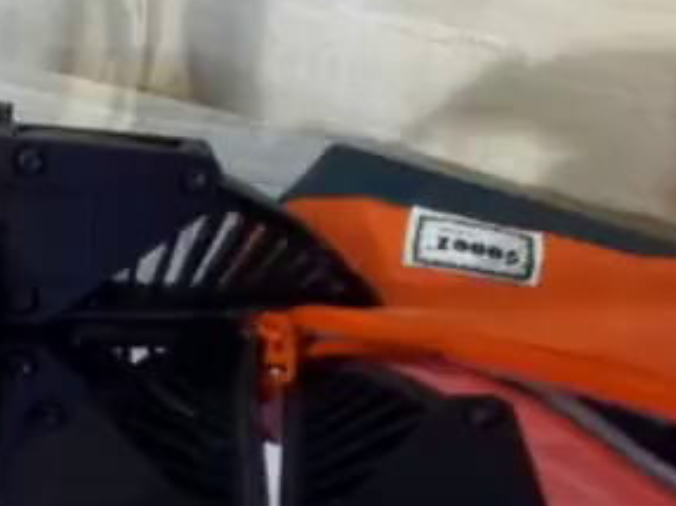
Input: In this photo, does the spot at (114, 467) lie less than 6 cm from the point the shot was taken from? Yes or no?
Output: No.
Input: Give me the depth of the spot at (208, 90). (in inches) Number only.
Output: 12.8
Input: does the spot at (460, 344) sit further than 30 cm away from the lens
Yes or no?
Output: No.
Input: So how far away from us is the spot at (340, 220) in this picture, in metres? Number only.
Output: 0.233
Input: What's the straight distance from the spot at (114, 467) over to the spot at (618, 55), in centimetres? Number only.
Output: 22.7
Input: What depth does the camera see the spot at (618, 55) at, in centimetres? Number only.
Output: 29.5
